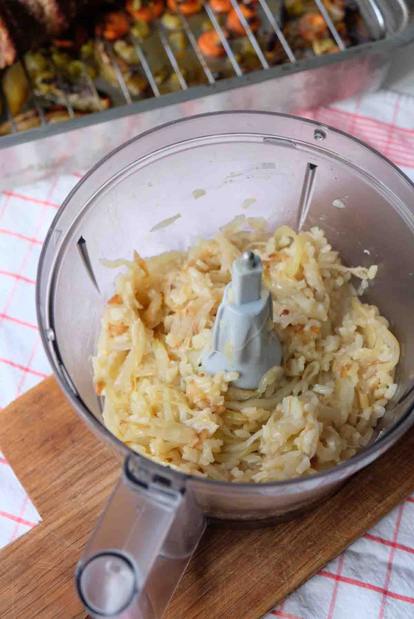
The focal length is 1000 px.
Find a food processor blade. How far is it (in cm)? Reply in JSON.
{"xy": [245, 327], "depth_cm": 45.5}
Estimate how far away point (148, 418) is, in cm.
47.2
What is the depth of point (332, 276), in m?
0.520
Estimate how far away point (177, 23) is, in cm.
67.7
